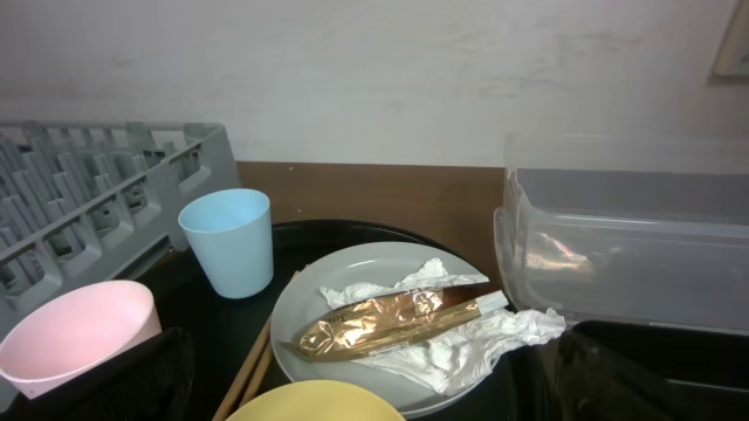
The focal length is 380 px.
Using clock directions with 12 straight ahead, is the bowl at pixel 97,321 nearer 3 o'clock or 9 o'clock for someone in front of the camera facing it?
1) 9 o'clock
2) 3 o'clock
2)
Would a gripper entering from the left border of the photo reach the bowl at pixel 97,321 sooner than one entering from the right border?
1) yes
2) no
1)
